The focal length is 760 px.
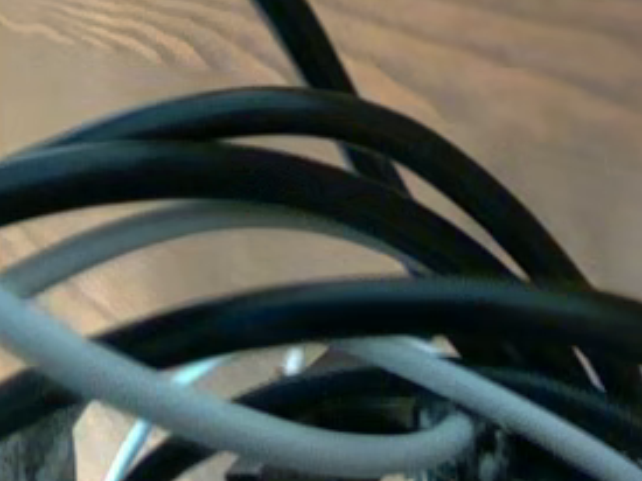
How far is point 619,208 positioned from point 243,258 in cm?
19.8

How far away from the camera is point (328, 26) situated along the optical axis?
298 mm

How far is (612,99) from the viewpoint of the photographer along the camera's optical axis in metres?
0.207

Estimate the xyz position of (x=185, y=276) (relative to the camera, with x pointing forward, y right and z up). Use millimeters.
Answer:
(425, -77, -20)

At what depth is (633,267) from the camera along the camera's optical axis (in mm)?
209

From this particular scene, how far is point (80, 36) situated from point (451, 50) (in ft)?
1.196

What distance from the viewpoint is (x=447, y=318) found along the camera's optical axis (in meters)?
0.090

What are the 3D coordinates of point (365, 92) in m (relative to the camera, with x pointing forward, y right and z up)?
(0.285, 0.016, 0.056)

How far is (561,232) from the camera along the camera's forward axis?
225 millimetres

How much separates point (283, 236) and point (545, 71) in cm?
15.0

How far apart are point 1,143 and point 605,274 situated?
2.253 ft

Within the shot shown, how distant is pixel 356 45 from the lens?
0.287m

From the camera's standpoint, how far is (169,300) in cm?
44.6

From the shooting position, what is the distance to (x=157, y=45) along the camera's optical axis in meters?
0.426

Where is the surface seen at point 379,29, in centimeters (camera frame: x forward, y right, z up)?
(27.5, 2.0, 7.7)

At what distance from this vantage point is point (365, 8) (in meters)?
0.280
